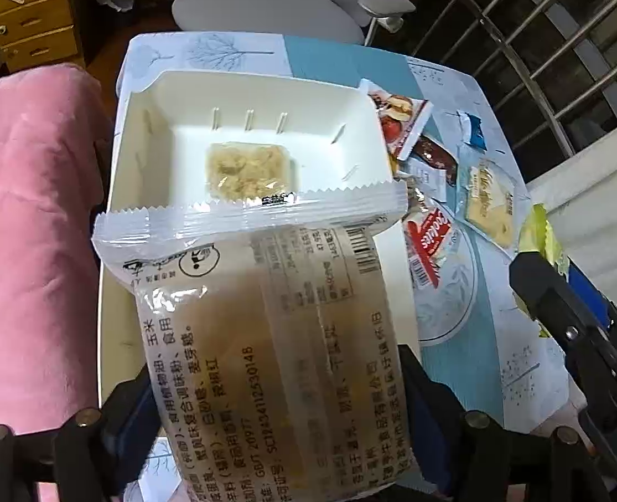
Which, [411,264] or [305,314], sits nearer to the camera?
[305,314]

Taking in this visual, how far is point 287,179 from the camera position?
345 mm

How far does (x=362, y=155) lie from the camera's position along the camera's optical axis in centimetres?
35.2

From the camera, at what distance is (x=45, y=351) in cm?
33.9

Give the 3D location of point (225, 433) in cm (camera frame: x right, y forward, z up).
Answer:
(-2.1, 7.7, -4.7)

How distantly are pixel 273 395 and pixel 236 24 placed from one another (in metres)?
0.882

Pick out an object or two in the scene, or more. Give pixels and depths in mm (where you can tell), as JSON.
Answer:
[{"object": "green packet", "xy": [539, 236], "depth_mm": 125}, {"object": "white box", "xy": [149, 108], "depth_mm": 304}, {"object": "clear cake packet", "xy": [265, 330]}]

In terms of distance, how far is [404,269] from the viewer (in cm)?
28.0

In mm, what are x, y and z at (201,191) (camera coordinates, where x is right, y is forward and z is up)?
(-110, 336, 62)

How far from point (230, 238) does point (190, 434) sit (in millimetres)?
53

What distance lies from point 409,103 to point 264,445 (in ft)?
1.319

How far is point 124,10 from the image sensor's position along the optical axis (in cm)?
100.2

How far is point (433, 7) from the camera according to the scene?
805 mm

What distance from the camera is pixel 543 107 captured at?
0.597 m

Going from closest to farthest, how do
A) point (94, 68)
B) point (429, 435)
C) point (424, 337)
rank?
point (429, 435) < point (424, 337) < point (94, 68)

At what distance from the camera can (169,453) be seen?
250 mm

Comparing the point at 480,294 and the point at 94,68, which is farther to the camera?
the point at 94,68

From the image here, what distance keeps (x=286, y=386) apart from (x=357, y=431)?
0.95 inches
